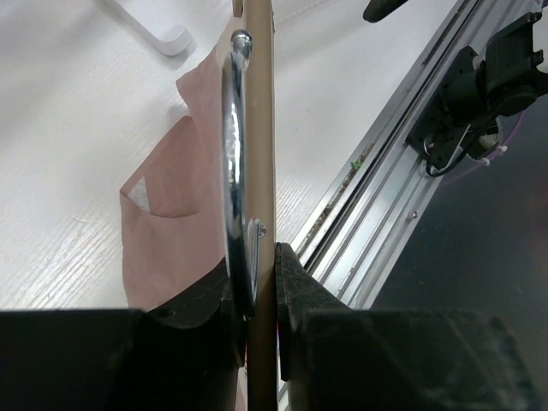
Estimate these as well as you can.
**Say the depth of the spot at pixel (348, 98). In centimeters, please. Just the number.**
43.1

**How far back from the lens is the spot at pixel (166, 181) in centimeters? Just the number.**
34.1

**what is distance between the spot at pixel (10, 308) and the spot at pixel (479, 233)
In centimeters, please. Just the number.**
57.0

